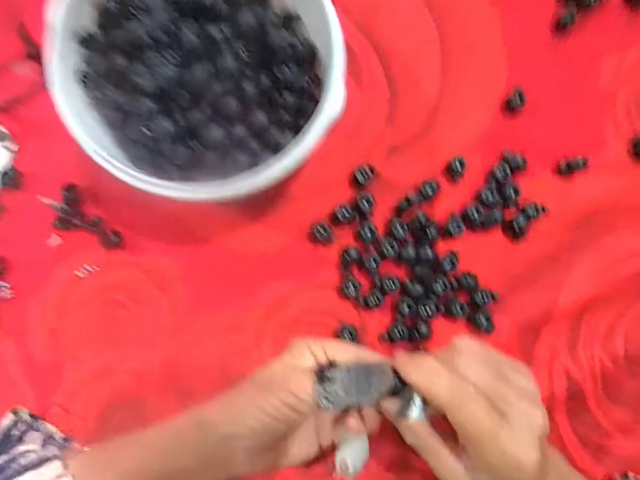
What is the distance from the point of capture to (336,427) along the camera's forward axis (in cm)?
26.1

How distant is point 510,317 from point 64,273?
328mm

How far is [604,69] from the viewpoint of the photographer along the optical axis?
0.323 metres

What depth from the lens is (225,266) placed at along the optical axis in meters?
0.295

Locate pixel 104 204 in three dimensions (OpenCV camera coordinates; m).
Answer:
(-0.156, -0.026, 0.289)

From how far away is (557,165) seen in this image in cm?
30.7

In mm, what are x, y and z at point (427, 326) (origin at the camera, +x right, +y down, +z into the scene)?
(79, 64, 292)

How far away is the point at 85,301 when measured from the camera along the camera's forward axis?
0.943 ft

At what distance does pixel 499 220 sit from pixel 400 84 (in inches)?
5.10

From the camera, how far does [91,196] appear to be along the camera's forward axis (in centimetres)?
28.7

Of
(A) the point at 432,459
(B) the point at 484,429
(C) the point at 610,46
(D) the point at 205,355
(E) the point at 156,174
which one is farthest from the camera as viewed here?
(C) the point at 610,46

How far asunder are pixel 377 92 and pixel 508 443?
248 mm

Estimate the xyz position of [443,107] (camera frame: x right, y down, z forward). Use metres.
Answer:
(0.096, -0.104, 0.312)

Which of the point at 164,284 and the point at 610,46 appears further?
the point at 610,46

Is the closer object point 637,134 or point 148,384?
point 148,384

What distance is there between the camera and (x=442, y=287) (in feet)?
0.953

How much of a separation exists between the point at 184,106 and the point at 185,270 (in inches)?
4.55

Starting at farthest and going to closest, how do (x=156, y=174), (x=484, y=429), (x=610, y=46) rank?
(x=610, y=46), (x=156, y=174), (x=484, y=429)

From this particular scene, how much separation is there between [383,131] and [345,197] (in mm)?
60

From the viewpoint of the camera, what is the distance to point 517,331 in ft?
0.971

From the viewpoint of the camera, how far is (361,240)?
297mm

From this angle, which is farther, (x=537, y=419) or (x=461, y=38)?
(x=461, y=38)

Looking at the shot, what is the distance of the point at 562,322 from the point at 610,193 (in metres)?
0.107
